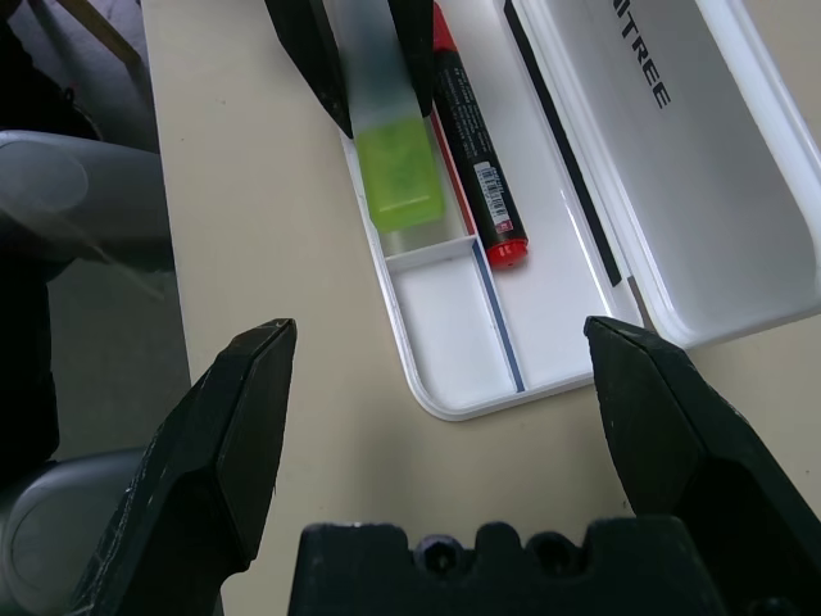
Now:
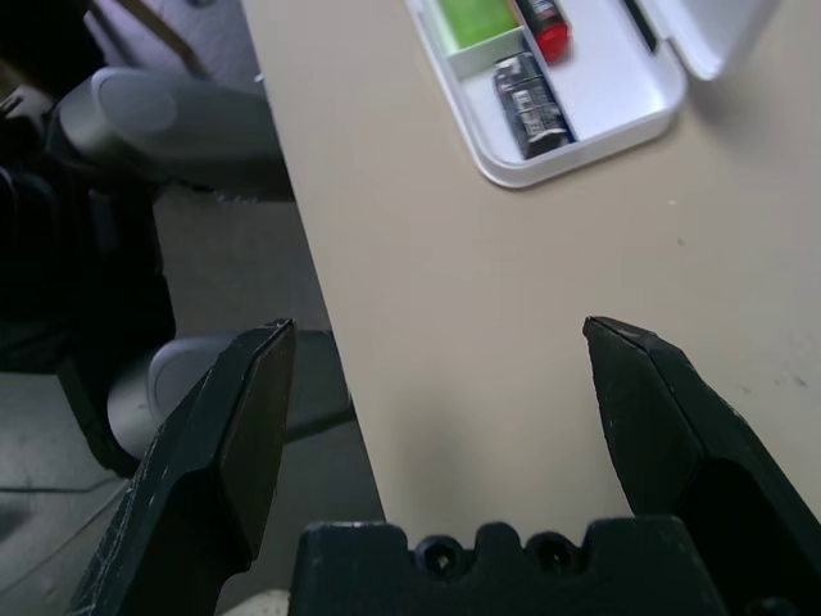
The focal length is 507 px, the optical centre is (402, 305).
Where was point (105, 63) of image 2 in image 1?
[33, 71]
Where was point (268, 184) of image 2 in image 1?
hidden
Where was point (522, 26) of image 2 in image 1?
[475, 235]
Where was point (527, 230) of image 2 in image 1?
[459, 476]
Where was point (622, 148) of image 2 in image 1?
[571, 386]
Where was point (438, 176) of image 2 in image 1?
[363, 393]
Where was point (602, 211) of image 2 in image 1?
[543, 461]
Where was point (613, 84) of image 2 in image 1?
[568, 312]
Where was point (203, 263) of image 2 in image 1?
[126, 293]
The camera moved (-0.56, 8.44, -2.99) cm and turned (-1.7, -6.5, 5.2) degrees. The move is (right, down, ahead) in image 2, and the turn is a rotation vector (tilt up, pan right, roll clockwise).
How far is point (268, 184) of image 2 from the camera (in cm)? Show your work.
In image 1: hidden, so can't triangulate
Estimated depth ≈ 50.7 cm
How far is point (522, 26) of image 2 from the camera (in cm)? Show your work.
In image 1: (475, 235)
Lens distortion: small
Corrected for the turn = (475, 235) rotated by (1.7, 6.5, -5.2) degrees = (528, 209)
Shift in y = 209 - 26 = 183 px
Pixels from centre = 209 - 305 = -96 px
Depth = (focal length * move down - pixels from centre * move ahead) / shift = (507 * 8.44 - (-96) * (-2.99)) / 183 = (4279.08 - 287.04) / 183 = 3992.04 / 183 = 21.8 cm
